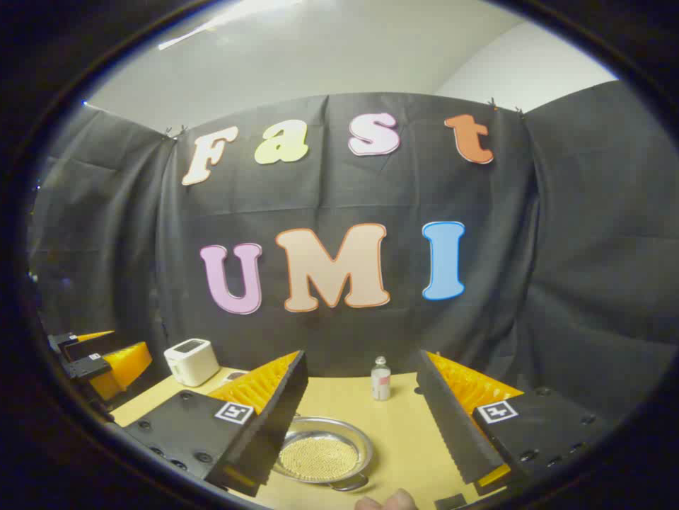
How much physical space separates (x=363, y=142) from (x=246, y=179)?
17.34 inches

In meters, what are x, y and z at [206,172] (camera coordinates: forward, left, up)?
(0.717, 0.521, 0.358)

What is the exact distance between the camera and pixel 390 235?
71.9 centimetres

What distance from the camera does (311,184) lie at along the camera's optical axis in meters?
0.73

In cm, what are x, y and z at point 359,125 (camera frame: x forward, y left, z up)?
(70.4, -5.9, 53.5)

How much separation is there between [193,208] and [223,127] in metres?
0.40

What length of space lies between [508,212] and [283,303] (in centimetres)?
90.5

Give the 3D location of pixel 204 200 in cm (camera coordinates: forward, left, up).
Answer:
(73.9, 52.5, 23.4)

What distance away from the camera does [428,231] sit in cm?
70.7

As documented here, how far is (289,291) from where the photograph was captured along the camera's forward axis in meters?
0.75

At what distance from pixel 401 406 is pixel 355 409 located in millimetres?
144

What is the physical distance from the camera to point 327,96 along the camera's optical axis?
704mm

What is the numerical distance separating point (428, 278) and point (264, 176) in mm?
700

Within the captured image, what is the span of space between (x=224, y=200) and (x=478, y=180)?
93.4 centimetres

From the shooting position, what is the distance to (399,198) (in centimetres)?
70.9

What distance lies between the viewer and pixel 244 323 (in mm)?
766

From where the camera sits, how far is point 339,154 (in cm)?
71.4

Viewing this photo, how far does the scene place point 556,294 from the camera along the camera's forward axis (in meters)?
0.53
